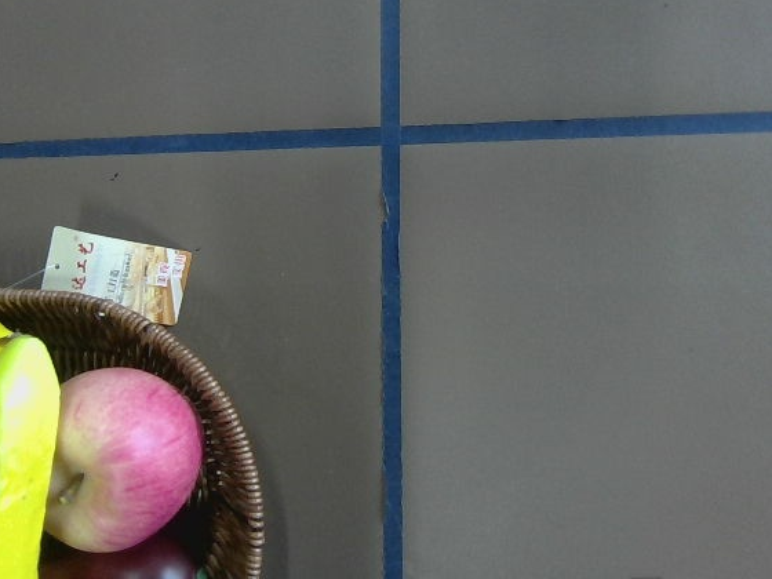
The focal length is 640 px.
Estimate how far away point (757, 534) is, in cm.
31.3
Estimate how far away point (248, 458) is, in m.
0.306
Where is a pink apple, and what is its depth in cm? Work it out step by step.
Pixel: (126, 469)
Edges: (116, 550), (138, 369)
Size in the image = √((138 - 116)² + (550 - 369)²) = 182 px
True size ≈ 8.0 cm
Depth = focal length · true size / size in the image = 640 · 8.0 / 182 = 28.1 cm
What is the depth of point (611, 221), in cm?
32.4
